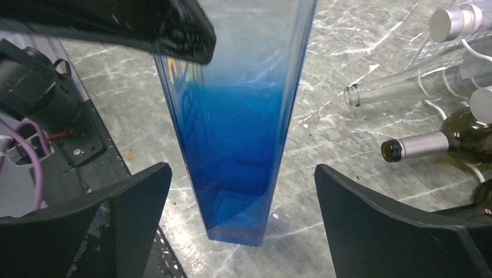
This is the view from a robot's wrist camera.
Plotting raw top-origin pixel (x, y) centers on a standard y-up chart, which point sits nearer the chart's bottom, the wine bottle at (462, 139) or the silver cap at (446, 23)?
Answer:
the silver cap
To centre the silver cap at (446, 23), which direction would be productive to pan, right or left?
Answer:
right
Facing the lens head-on, would the silver cap at (446, 23) be off to your left or right?
Answer:
left
